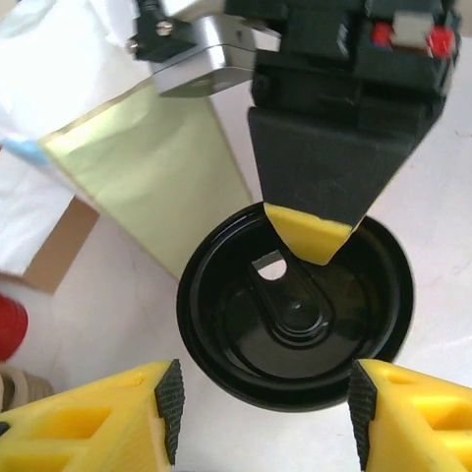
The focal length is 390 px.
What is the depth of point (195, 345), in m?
0.145
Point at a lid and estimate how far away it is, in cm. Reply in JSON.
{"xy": [275, 324], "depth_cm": 16.1}
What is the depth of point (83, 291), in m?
0.483
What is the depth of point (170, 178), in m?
0.284
